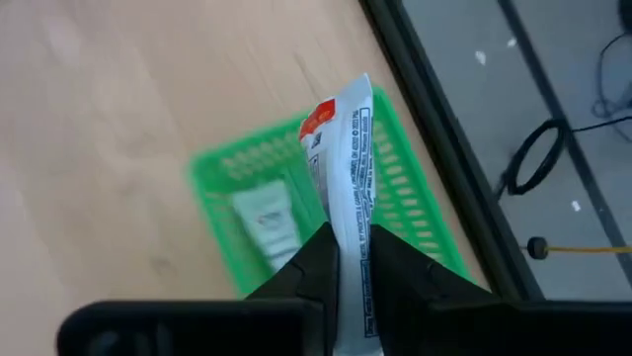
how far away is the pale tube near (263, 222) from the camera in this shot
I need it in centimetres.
It's roughly 19.7 cm from the lens.
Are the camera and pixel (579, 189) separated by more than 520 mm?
Yep.
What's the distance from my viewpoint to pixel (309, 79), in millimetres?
224 mm or so.
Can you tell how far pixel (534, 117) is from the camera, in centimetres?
About 113.7 cm.
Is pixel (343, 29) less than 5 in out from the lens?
Nope.
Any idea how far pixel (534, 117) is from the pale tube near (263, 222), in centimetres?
About 125.9 cm apart.
